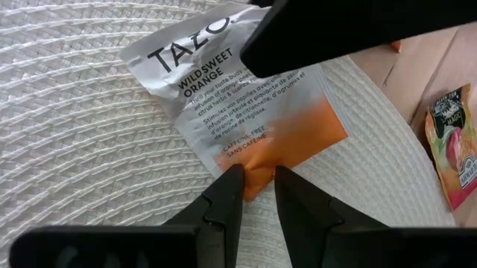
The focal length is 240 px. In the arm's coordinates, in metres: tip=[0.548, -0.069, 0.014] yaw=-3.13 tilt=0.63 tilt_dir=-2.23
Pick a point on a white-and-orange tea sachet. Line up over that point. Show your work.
White-and-orange tea sachet: pixel (238, 97)
Spot straight below the gripper: (262, 178)
Offset right in the picture ≈ -0.019 m
Offset up in the picture ≈ 0.031 m
Picture right, in the arm's axes = (cos(yaw), sin(yaw)) = (cos(-3.13), sin(-3.13)) = (-1.000, -0.012)
Picture up, in the arm's axes = (-sin(yaw), cos(yaw)) = (0.012, -1.000)
Move = offset right × picture right + offset up × picture up = -0.019 × (-1.000, -0.012) + 0.031 × (0.012, -1.000) = (0.019, -0.031) m
Target = tip + move = (0.548, -0.069) + (0.019, -0.031) = (0.567, -0.100) m
Length of the move = √(0.019² + (-0.031)²) = 0.036 m
Lined up to begin with (within 0.02 m)? 0.036 ≥ 0.02, so no
